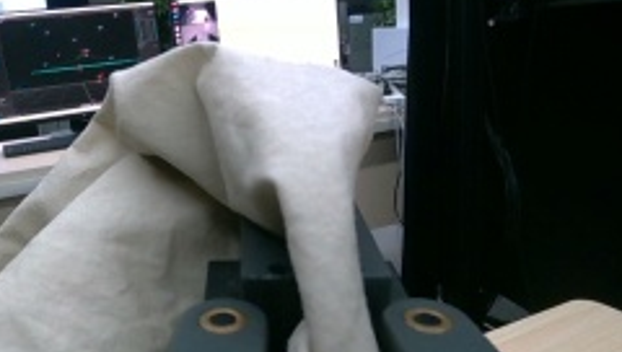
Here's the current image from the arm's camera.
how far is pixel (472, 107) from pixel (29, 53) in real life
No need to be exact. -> 5 feet
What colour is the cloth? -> The cloth is beige.
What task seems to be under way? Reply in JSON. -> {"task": "handling a piece of fabric with a gripper"}
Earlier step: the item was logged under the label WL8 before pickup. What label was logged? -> The logged label was WL8.
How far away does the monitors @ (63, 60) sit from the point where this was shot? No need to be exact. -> 6 feet
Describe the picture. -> A draped piece of fabric is at a dark gripper, with lit screens on a desk behind it and a dark area on the right.
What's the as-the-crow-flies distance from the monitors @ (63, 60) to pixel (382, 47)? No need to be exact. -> 5 feet
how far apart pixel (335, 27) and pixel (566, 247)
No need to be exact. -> 4 feet
